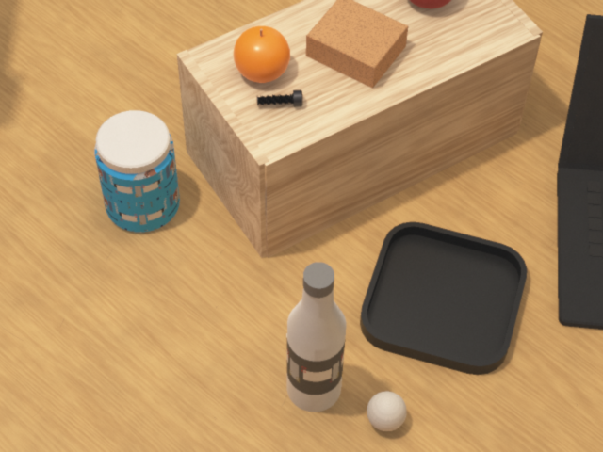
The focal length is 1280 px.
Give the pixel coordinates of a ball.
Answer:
[386, 411]

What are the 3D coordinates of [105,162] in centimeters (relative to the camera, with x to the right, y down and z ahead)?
(-21.8, -7.1, 143.3)

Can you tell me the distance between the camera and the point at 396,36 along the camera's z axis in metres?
1.42

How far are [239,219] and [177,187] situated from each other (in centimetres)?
8.2

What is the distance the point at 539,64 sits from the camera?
1688 mm

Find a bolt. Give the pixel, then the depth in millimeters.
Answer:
[283, 99], 1397 millimeters

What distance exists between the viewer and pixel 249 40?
4.552ft

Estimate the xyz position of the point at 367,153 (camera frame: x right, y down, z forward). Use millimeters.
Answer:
(76, -83, 1456)

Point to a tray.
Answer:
(444, 298)

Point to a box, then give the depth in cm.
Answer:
(356, 41), 141.7 cm

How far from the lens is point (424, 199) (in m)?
1.56

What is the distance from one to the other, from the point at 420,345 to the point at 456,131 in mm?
269

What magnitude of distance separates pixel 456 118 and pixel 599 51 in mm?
183

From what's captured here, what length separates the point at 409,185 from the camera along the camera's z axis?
1568 mm

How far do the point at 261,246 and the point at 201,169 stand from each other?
0.481 feet

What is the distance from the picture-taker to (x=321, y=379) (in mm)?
1335

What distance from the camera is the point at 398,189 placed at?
155.9cm

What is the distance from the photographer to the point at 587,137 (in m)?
1.55
